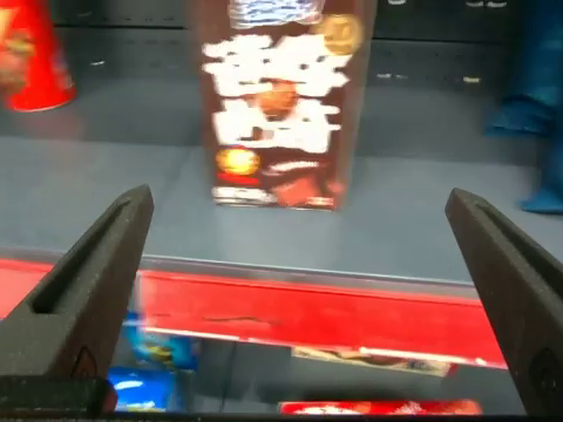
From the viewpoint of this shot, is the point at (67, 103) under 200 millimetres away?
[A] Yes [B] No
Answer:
B
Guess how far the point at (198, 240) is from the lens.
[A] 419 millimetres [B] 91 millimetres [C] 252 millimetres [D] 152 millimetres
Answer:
C
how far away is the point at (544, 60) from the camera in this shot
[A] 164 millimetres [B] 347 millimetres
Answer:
B
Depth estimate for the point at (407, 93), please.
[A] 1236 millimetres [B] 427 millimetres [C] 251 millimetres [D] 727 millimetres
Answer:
B
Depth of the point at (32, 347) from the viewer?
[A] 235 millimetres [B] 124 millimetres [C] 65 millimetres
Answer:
C
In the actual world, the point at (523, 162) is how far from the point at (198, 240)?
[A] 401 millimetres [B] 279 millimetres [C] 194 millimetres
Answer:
B
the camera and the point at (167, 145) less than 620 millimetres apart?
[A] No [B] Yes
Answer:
B
